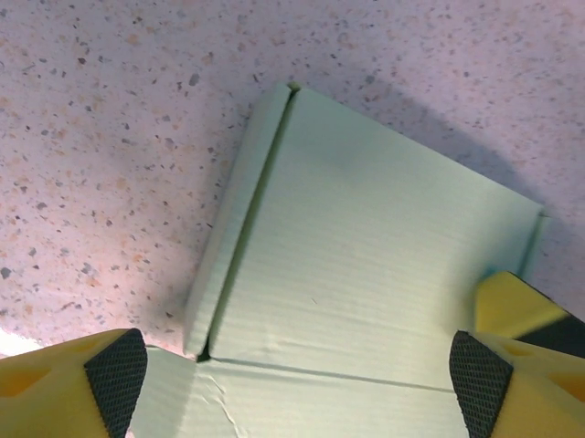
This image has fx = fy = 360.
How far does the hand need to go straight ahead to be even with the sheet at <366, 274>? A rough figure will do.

5 cm

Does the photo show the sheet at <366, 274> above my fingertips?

yes

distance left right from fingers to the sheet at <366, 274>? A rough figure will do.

right 3 cm

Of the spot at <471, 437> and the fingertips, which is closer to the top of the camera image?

the fingertips

